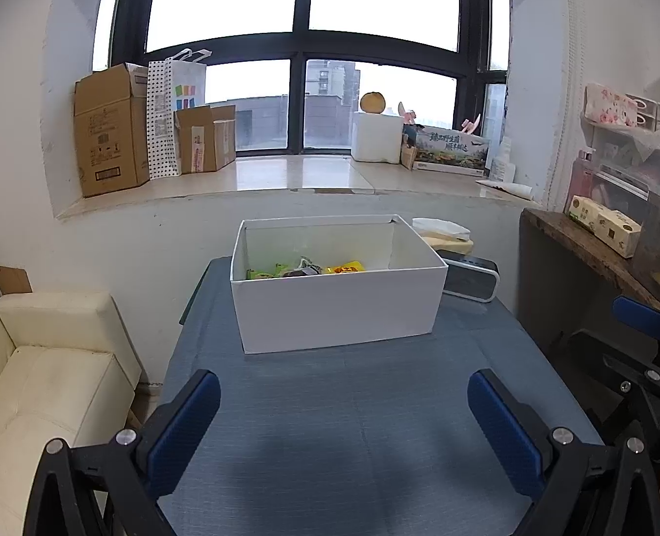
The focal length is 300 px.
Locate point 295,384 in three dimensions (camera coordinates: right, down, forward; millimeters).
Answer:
(-44, 145, 357)

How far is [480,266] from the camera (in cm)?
49.8

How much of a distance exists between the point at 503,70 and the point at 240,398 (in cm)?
134.4

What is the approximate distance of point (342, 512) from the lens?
214mm

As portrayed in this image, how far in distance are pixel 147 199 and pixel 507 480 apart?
0.858 metres

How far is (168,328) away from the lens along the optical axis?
31.67 inches

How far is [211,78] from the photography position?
0.958 meters

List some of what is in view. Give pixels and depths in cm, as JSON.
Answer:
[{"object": "small black speaker", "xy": [469, 280], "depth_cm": 51.2}, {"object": "white box", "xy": [337, 310], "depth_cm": 38.5}]

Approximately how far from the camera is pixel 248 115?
1.071 m

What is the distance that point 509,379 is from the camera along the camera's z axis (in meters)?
0.352

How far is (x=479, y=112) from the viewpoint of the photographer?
1.051 m

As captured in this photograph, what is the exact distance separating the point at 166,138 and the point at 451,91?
114.3 centimetres

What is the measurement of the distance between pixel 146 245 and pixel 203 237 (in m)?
0.166

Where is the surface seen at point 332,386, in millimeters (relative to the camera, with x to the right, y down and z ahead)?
(2, 148, 356)

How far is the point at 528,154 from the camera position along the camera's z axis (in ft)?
2.549

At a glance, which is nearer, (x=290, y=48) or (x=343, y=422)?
(x=343, y=422)

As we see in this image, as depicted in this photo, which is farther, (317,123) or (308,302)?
(317,123)

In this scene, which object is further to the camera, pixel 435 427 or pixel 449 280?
pixel 449 280
